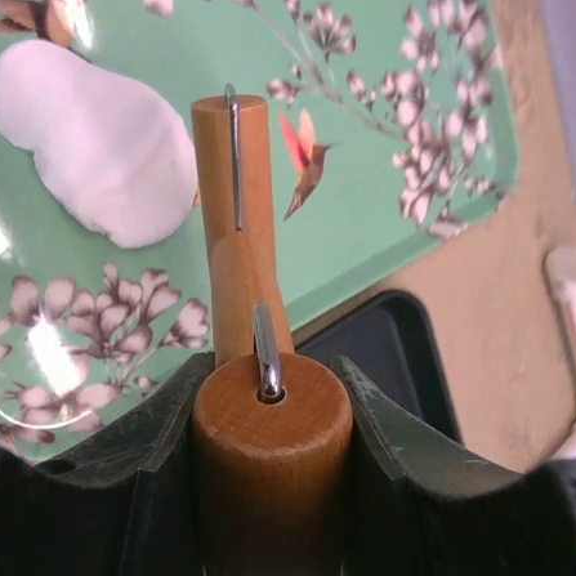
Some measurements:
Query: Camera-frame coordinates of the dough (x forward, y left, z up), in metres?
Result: (0.291, 0.094, 0.074)
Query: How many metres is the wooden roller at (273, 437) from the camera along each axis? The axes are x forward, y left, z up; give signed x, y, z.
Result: (0.094, 0.001, -0.027)
